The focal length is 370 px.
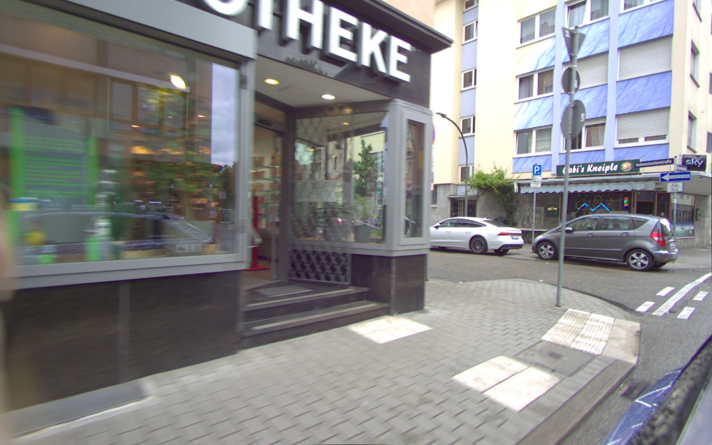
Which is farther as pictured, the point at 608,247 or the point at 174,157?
the point at 608,247

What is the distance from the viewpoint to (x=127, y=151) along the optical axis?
3.44 metres

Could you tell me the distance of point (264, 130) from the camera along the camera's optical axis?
515 centimetres

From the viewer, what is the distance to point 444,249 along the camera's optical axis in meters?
16.1

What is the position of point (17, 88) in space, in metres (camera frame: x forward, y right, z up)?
(2.91, -2.64, 0.99)

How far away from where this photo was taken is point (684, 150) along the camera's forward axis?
14097mm

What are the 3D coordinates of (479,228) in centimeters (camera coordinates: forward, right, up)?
(1417, 493, -39)

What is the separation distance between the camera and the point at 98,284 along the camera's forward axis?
2.71 m

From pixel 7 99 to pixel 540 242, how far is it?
13.6 metres

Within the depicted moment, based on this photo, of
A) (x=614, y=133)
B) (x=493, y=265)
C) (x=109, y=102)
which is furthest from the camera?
(x=614, y=133)

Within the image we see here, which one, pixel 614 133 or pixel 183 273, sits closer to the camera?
pixel 183 273

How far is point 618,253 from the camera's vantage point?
35.5ft

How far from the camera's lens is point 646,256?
10307 millimetres

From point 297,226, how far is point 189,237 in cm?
212

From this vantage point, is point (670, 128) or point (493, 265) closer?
point (493, 265)

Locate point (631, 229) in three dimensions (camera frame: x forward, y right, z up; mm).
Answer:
(10639, 8105, -306)

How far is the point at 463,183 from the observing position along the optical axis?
2252 cm

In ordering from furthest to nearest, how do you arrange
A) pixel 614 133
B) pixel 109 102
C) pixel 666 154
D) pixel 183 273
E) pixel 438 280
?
pixel 614 133 → pixel 666 154 → pixel 438 280 → pixel 109 102 → pixel 183 273

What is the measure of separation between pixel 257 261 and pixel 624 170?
575 inches

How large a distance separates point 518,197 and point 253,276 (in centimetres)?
1696

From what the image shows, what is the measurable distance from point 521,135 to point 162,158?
23.4 meters

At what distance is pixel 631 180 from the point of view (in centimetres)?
1433

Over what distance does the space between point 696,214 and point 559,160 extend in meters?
7.02
